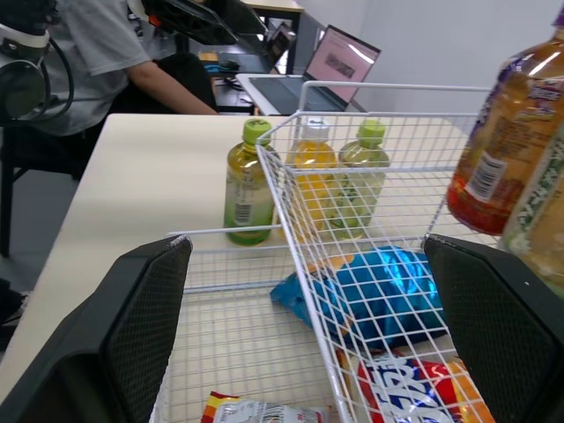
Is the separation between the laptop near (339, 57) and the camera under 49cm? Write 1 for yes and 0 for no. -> 0
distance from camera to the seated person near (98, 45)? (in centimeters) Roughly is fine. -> Roughly 87cm from the viewpoint.
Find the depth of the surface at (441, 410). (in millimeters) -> Estimated at 198mm.
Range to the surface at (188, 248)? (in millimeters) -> Close to 98mm.
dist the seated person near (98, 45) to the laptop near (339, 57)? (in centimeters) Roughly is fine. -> 70cm or so.
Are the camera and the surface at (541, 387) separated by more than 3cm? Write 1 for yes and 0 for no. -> 1
